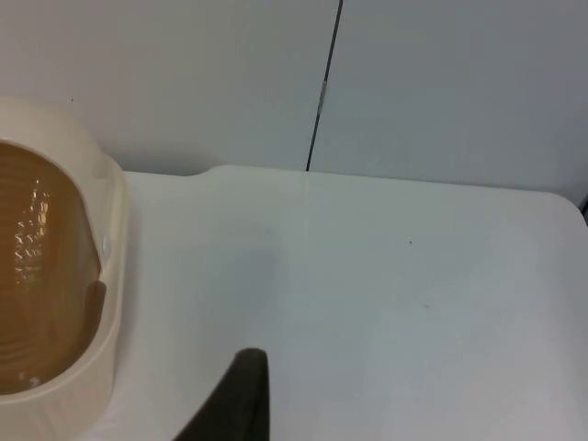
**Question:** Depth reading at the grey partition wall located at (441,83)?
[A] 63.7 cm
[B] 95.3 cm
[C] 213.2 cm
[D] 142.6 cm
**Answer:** A

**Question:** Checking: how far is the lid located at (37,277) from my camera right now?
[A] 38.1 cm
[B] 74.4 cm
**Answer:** A

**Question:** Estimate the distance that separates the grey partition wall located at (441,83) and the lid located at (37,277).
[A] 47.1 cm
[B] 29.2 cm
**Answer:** A

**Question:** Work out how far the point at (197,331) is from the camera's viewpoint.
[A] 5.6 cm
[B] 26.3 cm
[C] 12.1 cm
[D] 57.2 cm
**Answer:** D

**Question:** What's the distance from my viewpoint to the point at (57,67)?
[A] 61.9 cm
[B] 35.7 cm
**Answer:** A

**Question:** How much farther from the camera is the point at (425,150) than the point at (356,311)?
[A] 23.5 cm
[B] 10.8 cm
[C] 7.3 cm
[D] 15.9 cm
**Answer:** B

